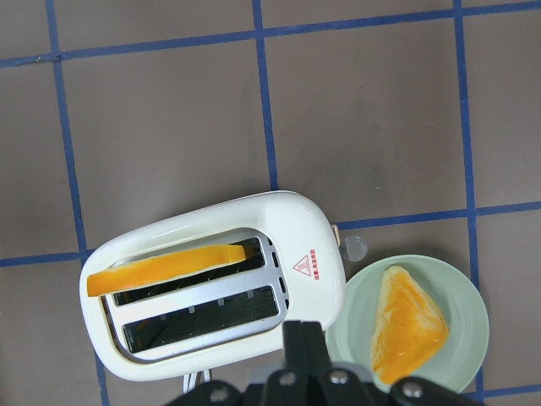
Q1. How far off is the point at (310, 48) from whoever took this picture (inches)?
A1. 18.3 in.

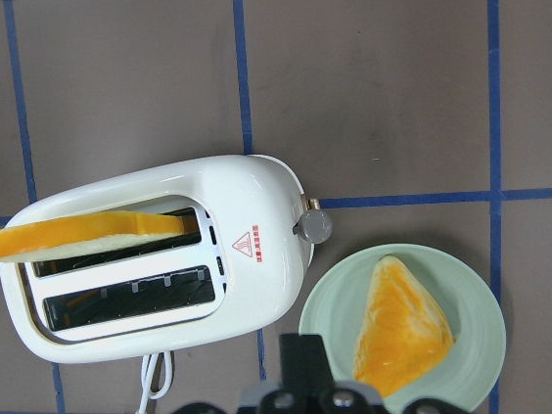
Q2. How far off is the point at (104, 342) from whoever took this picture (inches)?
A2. 12.9 in.

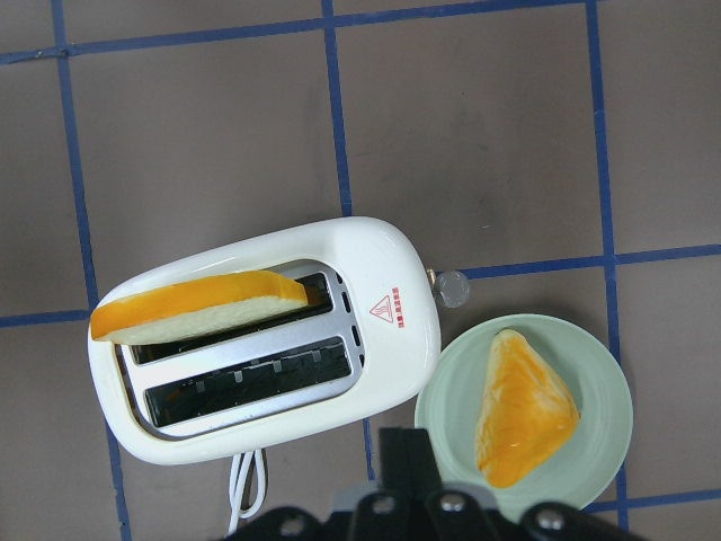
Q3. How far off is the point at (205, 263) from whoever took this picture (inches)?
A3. 12.9 in.

